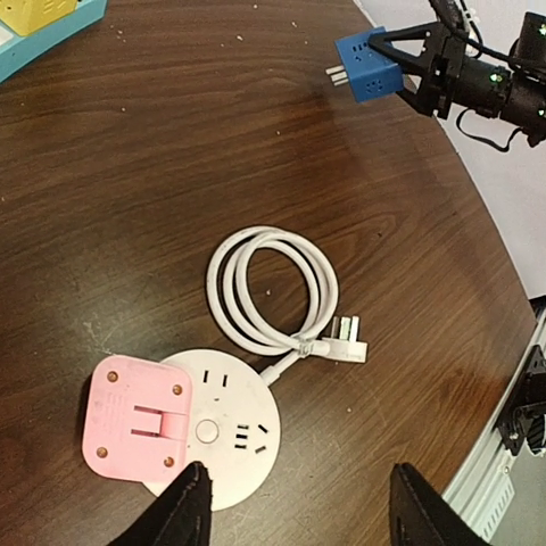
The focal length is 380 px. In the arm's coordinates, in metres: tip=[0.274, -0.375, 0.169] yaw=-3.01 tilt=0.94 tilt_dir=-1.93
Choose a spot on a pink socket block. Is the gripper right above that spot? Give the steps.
Pink socket block: pixel (139, 406)
Spot straight below the gripper: (181, 450)
Gap right in the image ≈ -0.023 m
Gap up in the image ≈ 0.021 m
Image right, in the arm's axes = (cos(yaw), sin(yaw)) = (cos(-3.01), sin(-3.01)) = (-0.991, -0.131)
Image up, in the arm's axes = (-sin(yaw), cos(yaw)) = (0.131, -0.991)
Move = gap right × image right + gap up × image up = -0.023 × (-0.991, -0.131) + 0.021 × (0.131, -0.991) = (0.026, -0.018) m
New position = tip + move = (0.274, -0.375) + (0.026, -0.018) = (0.300, -0.393) m
Distance to move = √(0.026² + (-0.018)²) = 0.032 m
Lined up (within 0.02 m)? 0.032 ≥ 0.02, so no
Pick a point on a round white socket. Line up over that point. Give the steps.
Round white socket: pixel (234, 429)
Spot straight below the gripper: (181, 450)
Gap right in the image ≈ 0.039 m
Gap up in the image ≈ 0.013 m
Image right, in the arm's axes = (cos(yaw), sin(yaw)) = (cos(-3.01), sin(-3.01)) = (-0.991, -0.131)
Image up, in the arm's axes = (-sin(yaw), cos(yaw)) = (0.131, -0.991)
Move = gap right × image right + gap up × image up = 0.039 × (-0.991, -0.131) + 0.013 × (0.131, -0.991) = (-0.037, -0.018) m
New position = tip + move = (0.274, -0.375) + (-0.037, -0.018) = (0.237, -0.393) m
Distance to move = √((-0.037)² + (-0.018)²) = 0.041 m
Lined up already (within 0.02 m)? 0.041 ≥ 0.02, so no
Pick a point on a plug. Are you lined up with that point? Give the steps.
Plug: pixel (373, 76)
Spot straight below the gripper: (181, 450)
Gap right in the image ≈ 0.145 m
Gap up in the image ≈ 0.346 m
Image right, in the arm's axes = (cos(yaw), sin(yaw)) = (cos(-3.01), sin(-3.01)) = (-0.991, -0.131)
Image up, in the arm's axes = (-sin(yaw), cos(yaw)) = (0.131, -0.991)
Move = gap right × image right + gap up × image up = 0.145 × (-0.991, -0.131) + 0.346 × (0.131, -0.991) = (-0.098, -0.362) m
New position = tip + move = (0.274, -0.375) + (-0.098, -0.362) = (0.176, -0.737) m
Distance to move = √((-0.098)² + (-0.362)²) = 0.375 m
Lined up (within 0.02 m)? 0.375 ≥ 0.02, so no
